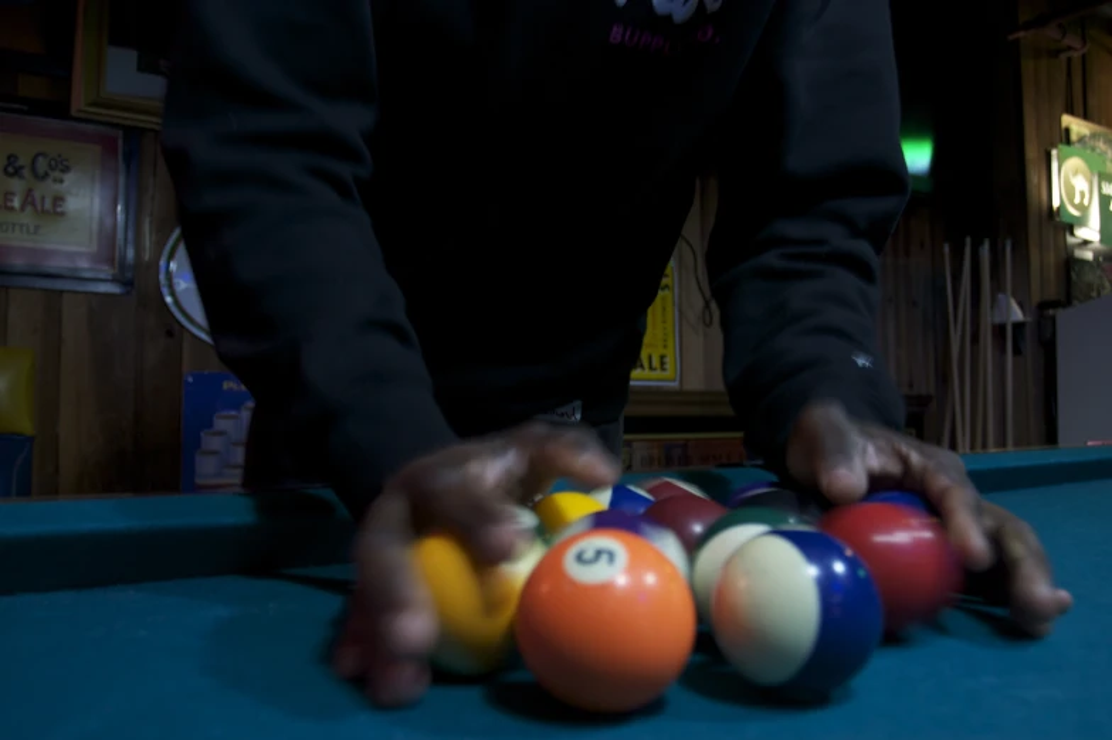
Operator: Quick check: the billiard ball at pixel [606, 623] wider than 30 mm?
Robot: yes
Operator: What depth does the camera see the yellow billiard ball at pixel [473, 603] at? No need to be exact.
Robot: 394 mm
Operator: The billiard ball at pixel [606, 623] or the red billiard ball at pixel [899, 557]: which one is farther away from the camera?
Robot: the red billiard ball
